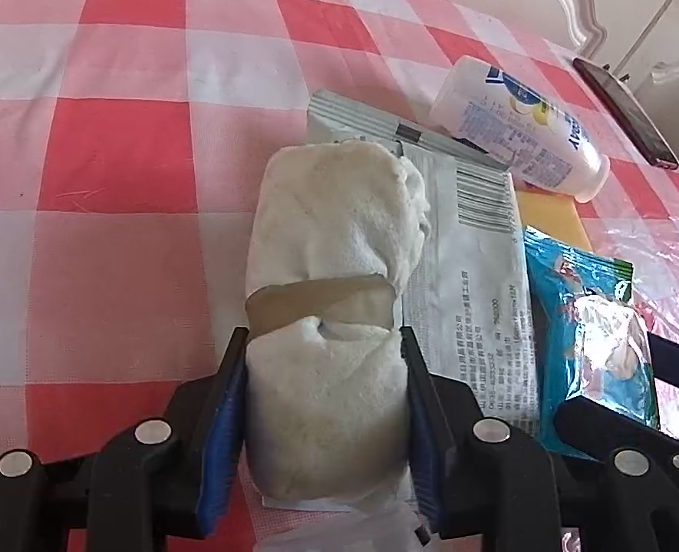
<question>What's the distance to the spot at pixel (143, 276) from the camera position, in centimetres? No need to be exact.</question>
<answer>~13 cm</answer>
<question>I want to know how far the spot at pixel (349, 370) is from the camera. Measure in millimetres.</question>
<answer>~95 mm</answer>
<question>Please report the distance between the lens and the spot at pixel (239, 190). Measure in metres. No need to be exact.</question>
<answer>~0.16 m</answer>
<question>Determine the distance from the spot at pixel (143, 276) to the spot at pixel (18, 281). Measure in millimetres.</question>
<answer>~40 mm</answer>
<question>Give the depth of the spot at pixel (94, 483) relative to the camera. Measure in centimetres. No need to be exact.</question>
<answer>~6 cm</answer>
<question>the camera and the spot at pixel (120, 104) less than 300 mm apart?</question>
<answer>yep</answer>
